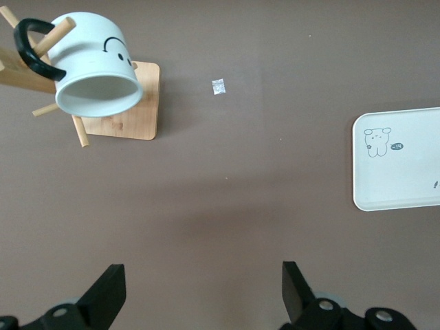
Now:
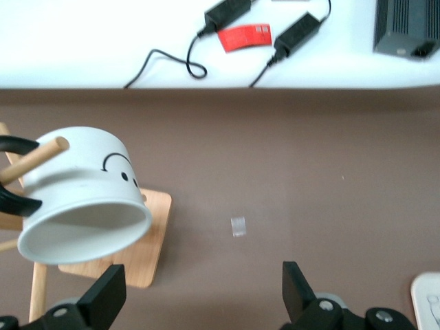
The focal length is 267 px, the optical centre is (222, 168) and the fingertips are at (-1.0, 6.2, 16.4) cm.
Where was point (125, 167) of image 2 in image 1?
[120, 49]
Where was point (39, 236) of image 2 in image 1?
[68, 96]
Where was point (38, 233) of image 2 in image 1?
[67, 94]
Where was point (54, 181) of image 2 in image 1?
[70, 53]
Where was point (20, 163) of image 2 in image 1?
[46, 40]
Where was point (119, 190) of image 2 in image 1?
[117, 67]
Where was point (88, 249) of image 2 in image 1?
[102, 109]
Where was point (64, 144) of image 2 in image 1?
[72, 22]
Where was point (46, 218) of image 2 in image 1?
[70, 83]
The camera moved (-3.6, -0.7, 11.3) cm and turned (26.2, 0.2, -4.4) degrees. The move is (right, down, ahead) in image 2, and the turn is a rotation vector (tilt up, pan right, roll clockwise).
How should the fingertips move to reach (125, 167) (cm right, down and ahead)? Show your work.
Same point in image 1: (120, 49)
Lens distortion: small
With the camera's turn undone = (120, 49) rotated by (-26.2, -0.2, 4.4) degrees = (132, 171)
Shift in x = 132 - 125 = 7 px, too small to triangulate
Depth by eye ≈ 23.0 cm
Right of the camera = (x - centre x) · depth / focal length = (125 - 222) · 23.0 / 267 = -8.4 cm
Down from the camera = (y - centre y) · depth / focal length = (167 - 168) · 23.0 / 267 = -0.1 cm
Offset = (right, down, depth) - fingertips = (-8.4, -0.1, 23.0) - (-1.0, 6.2, 16.4) = (-7.4, -6.3, 6.6) cm
Would the fingertips close on that exact spot? no
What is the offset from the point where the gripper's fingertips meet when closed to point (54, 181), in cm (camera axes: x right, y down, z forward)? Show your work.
Same point in image 1: (70, 53)
Lens distortion: small
With the camera's turn undone = (70, 53) rotated by (-26.2, -0.2, 4.4) degrees = (86, 171)
Shift in x = 86 - 54 = 32 px
Pixels from centre = 86 - 222 = -136 px
Depth = (focal length · move right - pixels from centre · move ahead) / shift = (267 · (-3.6) - (-136) · 11.3) / 32 = (-961.2 - (-1536.8)) / 32 = 575.6 / 32 = 18.0 cm
Right of the camera = (x - centre x) · depth / focal length = (54 - 222) · 18.0 / 267 = -11.3 cm
Down from the camera = (y - centre y) · depth / focal length = (181 - 168) · 18.0 / 267 = 0.9 cm
Offset = (right, down, depth) - fingertips = (-11.3, 0.9, 18.0) - (-1.0, 6.2, 16.4) = (-10.3, -5.3, 1.6) cm
Would the fingertips close on that exact spot? no
